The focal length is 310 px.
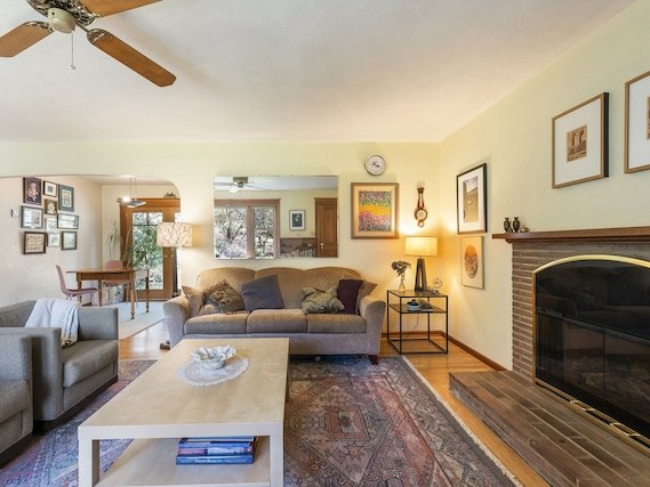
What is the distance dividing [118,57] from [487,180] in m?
3.12

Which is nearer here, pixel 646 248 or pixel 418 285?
pixel 646 248

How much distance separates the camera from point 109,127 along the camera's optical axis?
3.33 meters

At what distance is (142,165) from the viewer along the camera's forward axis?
12.7 ft

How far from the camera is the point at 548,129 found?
2.41 metres

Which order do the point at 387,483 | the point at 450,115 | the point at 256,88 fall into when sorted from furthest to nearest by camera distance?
the point at 450,115 → the point at 256,88 → the point at 387,483

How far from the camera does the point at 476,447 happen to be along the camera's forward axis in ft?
6.12

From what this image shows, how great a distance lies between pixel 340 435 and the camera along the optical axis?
1.97 meters

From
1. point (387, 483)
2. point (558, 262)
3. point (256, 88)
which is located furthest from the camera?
point (256, 88)

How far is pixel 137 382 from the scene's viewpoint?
5.47 feet

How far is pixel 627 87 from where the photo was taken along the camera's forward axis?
182cm

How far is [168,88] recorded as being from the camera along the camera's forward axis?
8.36 ft

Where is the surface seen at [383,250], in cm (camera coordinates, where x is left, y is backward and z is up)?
(-73, -407, -9)

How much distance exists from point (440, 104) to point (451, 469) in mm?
2826

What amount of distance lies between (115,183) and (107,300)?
2.46m

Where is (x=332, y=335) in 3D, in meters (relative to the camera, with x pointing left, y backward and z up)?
(-0.07, -3.13, -0.92)

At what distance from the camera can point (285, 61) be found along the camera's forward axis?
7.18 feet

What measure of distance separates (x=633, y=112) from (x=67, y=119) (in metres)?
4.52

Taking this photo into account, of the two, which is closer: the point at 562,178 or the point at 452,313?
the point at 562,178

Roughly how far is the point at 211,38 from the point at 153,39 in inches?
14.8

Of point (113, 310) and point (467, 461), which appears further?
point (113, 310)

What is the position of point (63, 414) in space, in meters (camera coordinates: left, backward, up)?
(1.72, -1.97, -1.12)

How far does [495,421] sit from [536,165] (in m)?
1.89
